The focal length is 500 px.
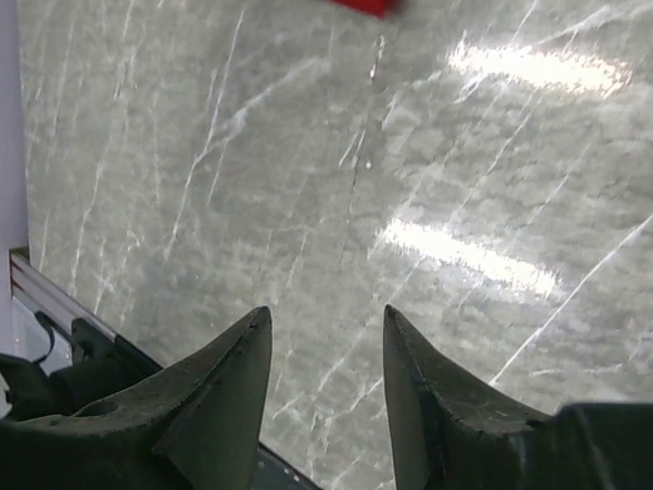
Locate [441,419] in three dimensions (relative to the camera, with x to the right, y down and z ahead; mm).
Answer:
(17, 25, 70)

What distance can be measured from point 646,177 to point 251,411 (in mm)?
203

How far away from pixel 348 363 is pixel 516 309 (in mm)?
130

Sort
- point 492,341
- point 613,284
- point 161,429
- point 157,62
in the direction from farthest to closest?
1. point 157,62
2. point 492,341
3. point 613,284
4. point 161,429

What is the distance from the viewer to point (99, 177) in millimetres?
524

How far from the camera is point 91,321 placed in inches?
23.12

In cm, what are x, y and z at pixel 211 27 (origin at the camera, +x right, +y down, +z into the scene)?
(-8.7, -16.6, 38.1)

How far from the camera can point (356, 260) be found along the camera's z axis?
329 millimetres

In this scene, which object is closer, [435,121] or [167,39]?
[435,121]

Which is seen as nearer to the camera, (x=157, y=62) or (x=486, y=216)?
(x=486, y=216)

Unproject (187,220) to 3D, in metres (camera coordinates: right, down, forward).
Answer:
(-0.122, -0.021, 0.439)

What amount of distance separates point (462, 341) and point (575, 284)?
0.240ft

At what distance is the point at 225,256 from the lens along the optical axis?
0.413 meters

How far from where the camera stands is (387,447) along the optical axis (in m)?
0.335

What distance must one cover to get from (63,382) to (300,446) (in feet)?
0.862

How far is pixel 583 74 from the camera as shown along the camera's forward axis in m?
0.228

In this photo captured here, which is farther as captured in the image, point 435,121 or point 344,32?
point 344,32

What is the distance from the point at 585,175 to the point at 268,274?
23.5cm

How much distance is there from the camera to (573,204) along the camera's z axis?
9.40 inches

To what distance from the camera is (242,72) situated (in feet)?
1.207

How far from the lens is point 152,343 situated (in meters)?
0.510

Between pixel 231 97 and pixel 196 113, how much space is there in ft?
0.148

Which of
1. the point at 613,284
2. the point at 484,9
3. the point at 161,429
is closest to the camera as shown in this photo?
the point at 161,429
